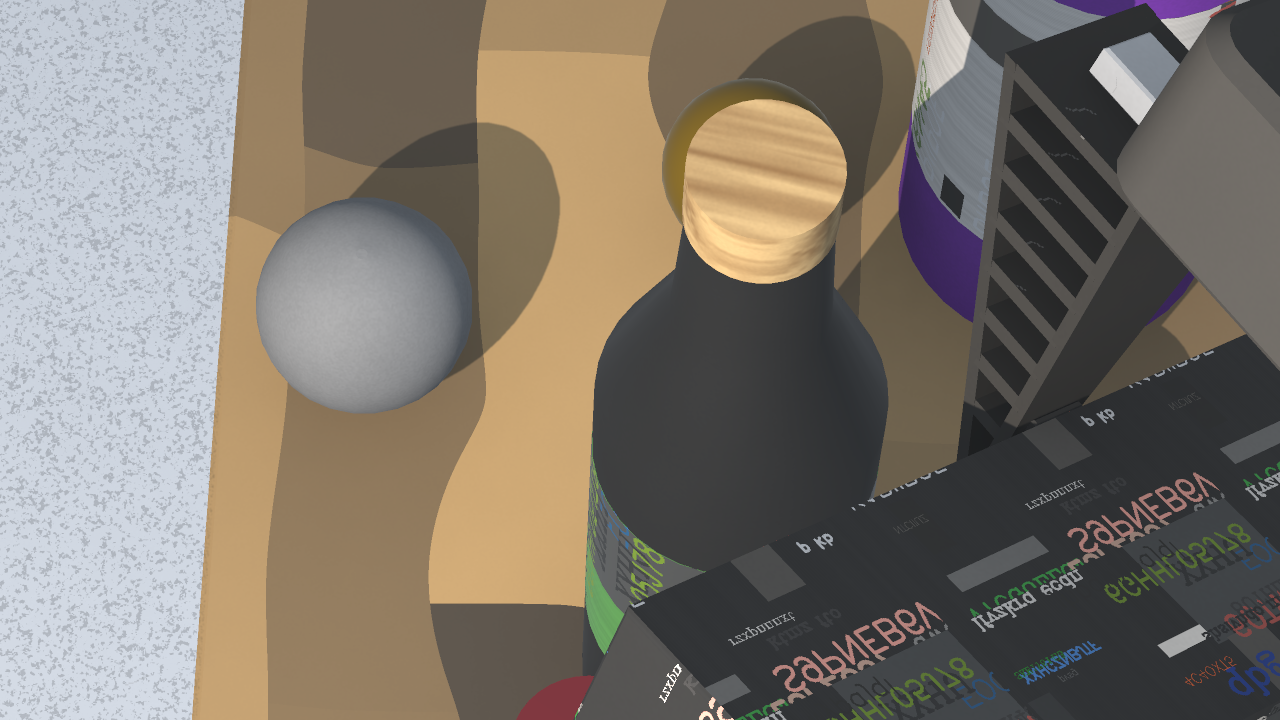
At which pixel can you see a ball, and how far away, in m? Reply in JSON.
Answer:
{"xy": [364, 305], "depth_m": 1.039}

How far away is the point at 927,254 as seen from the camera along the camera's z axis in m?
1.09

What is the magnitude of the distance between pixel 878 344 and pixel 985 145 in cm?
8.2

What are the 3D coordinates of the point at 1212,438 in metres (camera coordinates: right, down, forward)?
(0.094, 0.013, 0.753)

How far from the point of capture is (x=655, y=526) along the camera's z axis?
929mm

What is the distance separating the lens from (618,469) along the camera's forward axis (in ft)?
3.03

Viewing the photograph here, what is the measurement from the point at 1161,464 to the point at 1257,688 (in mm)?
48

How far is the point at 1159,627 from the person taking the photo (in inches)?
28.12

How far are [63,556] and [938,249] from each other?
806mm

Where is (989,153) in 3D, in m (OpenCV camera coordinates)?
(0.079, -0.046, 1.028)

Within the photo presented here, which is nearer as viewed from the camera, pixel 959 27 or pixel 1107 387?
pixel 959 27

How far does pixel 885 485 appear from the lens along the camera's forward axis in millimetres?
1076

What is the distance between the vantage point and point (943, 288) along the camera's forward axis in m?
1.09

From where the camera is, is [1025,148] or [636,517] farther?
[636,517]

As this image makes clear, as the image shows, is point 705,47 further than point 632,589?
Yes

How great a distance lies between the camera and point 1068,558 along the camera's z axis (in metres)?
0.72

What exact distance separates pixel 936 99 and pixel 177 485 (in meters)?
0.85

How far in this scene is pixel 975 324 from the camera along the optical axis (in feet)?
2.42
